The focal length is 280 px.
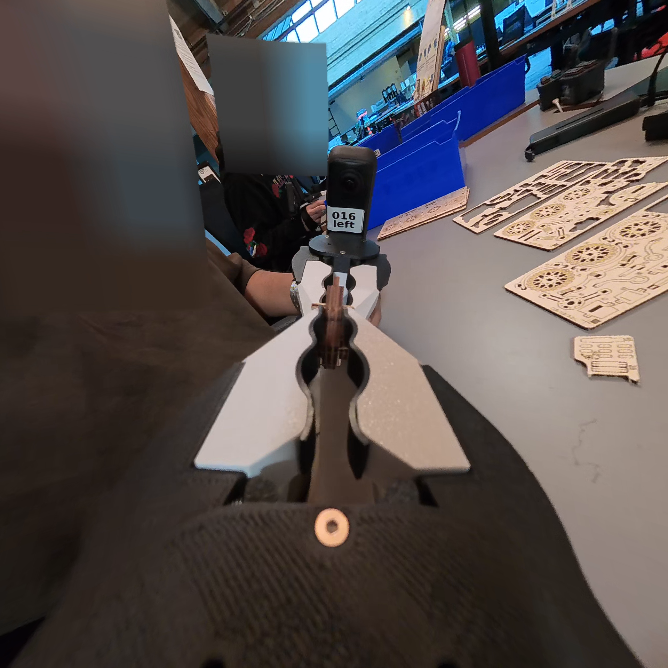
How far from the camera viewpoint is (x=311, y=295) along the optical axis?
0.739 feet

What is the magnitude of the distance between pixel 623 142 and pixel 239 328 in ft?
1.82

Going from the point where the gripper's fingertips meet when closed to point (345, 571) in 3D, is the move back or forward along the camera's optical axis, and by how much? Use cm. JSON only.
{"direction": "back", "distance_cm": 10.8}

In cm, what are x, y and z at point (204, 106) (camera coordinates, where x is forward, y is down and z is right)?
(162.0, -131.4, -75.1)

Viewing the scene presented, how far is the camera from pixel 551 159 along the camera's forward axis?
442mm

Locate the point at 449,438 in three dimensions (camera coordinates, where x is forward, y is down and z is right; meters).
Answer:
(0.070, 0.026, 0.029)

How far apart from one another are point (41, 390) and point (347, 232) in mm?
277

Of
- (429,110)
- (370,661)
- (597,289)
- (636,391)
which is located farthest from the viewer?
(429,110)

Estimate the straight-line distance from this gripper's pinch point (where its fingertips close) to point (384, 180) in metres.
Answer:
0.51

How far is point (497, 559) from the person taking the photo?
46 mm

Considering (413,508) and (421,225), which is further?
(421,225)

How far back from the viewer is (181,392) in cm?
24.9

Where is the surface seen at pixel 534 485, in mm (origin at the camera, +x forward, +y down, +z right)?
(60, 33, 43)

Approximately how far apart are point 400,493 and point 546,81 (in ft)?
3.15

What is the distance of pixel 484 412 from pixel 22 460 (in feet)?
0.92

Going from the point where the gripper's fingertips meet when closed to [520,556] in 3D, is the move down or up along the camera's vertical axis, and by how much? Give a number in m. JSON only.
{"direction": "down", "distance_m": 0.054}

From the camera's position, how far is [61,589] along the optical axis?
15.7 centimetres

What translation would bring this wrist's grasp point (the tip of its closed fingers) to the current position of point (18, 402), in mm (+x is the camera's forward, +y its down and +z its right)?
(11, 54, -185)

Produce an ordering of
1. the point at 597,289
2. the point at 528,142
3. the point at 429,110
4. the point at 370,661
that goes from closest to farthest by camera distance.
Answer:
the point at 370,661 → the point at 597,289 → the point at 528,142 → the point at 429,110

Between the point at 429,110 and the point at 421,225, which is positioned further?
the point at 429,110

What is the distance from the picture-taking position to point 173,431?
0.07 m

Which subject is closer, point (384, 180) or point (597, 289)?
point (597, 289)

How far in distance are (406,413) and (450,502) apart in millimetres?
23

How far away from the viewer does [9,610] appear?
0.471ft

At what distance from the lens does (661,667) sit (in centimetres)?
9.7

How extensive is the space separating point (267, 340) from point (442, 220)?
14.11 inches

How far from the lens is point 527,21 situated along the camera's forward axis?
3627mm
